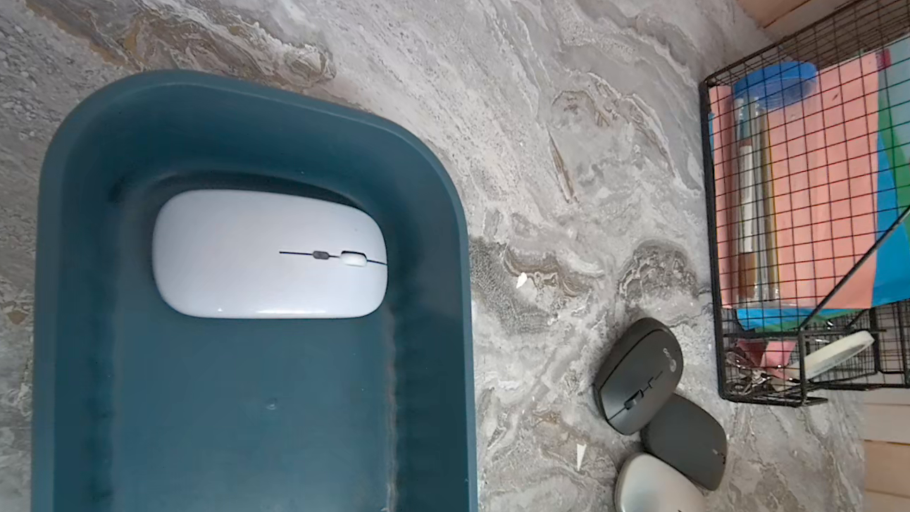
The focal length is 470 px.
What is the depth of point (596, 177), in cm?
38.6
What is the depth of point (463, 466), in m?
0.229
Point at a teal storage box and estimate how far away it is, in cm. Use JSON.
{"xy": [256, 440], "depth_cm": 23.7}
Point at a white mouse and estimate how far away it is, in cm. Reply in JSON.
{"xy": [268, 256], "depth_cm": 22.4}
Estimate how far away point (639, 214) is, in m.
0.412
